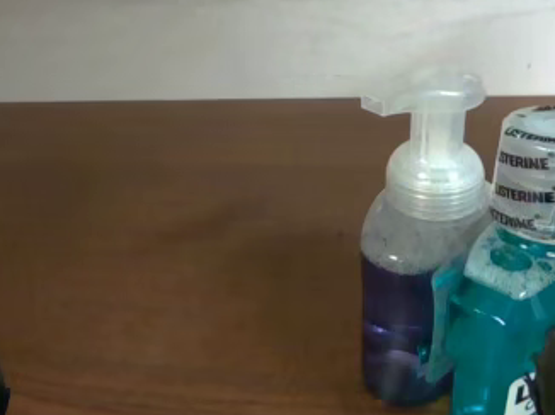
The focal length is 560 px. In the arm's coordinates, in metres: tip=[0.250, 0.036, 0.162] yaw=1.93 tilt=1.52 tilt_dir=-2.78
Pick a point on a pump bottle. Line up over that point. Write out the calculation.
Pump bottle: at (424, 264)
Going straight down, the gripper lands: below the image
Error right in the image ≈ 0.058 m
Error up in the image ≈ 0.115 m
Image right, in the arm's axes = (cos(yaw), sin(yaw)) = (cos(1.93), sin(1.93)) = (-0.352, 0.936)
Image up, in the arm's axes = (-sin(yaw), cos(yaw)) = (-0.936, -0.352)
Move = error right · image right + error up · image up = 0.058 · (-0.352, 0.936) + 0.115 · (-0.936, -0.352) = (-0.128, 0.014) m
Target = tip + move = (0.250, 0.036) + (-0.128, 0.014) = (0.122, 0.050) m
Length of the move = √((-0.128)² + 0.014²) = 0.129 m
Lined up to begin with (within 0.02 m)? 0.129 ≥ 0.02, so no
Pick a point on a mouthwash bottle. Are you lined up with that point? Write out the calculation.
Mouthwash bottle: at (528, 324)
Going straight down, the gripper lands: below the image
Error right in the image ≈ 0.072 m
Error up in the image ≈ 0.053 m
Image right, in the arm's axes = (cos(yaw), sin(yaw)) = (cos(1.93), sin(1.93)) = (-0.352, 0.936)
Image up, in the arm's axes = (-sin(yaw), cos(yaw)) = (-0.936, -0.352)
Move = error right · image right + error up · image up = 0.072 · (-0.352, 0.936) + 0.053 · (-0.936, -0.352) = (-0.075, 0.049) m
Target = tip + move = (0.250, 0.036) + (-0.075, 0.049) = (0.175, 0.085) m
Length of the move = √((-0.075)² + 0.049²) = 0.090 m
Lined up (within 0.02 m)? 0.090 ≥ 0.02, so no
